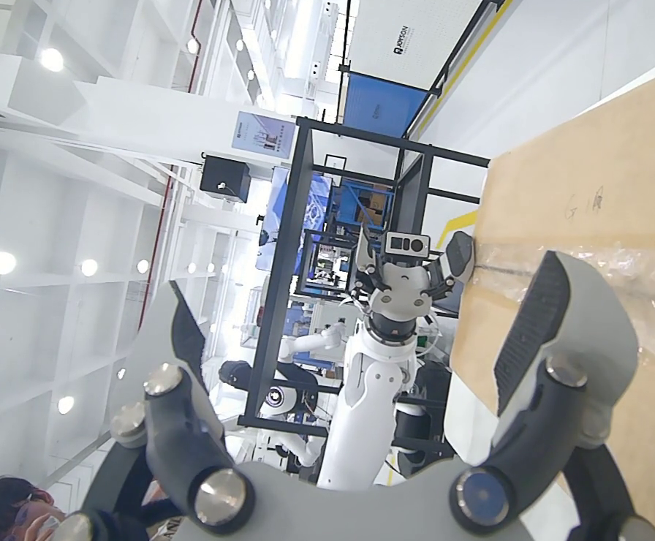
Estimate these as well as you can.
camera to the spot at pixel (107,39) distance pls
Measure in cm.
Approximately 355.7 centimeters
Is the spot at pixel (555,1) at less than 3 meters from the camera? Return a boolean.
True
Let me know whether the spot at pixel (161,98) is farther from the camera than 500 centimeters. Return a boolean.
False
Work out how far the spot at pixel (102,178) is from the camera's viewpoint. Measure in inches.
Approximately 151.7 inches
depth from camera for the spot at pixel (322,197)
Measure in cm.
Approximately 351.2 centimeters
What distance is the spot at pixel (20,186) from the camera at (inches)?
Approximately 124.4 inches
